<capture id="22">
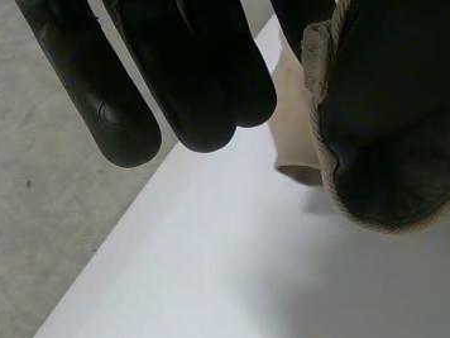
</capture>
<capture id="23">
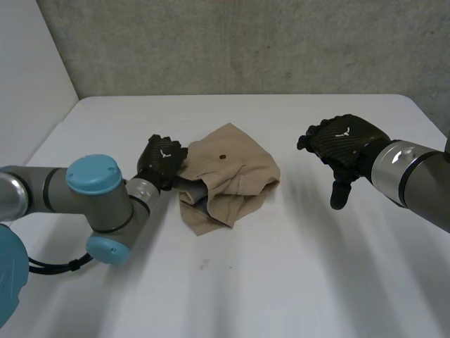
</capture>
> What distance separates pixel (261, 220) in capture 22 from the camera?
About 12.6 inches
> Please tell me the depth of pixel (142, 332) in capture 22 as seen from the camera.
About 13.7 inches
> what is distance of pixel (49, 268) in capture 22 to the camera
About 21.4 inches
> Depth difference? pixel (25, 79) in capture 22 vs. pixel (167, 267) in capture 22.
About 5.6 inches
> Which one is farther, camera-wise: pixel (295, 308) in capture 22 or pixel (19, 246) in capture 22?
Pixel (19, 246) in capture 22
